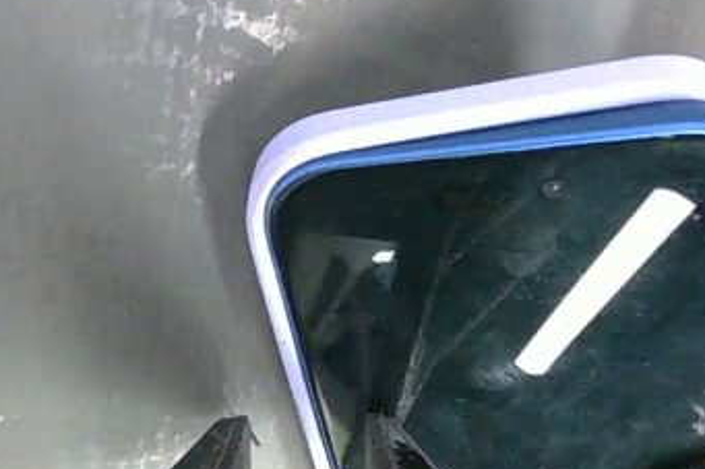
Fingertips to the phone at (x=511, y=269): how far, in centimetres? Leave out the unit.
5.0
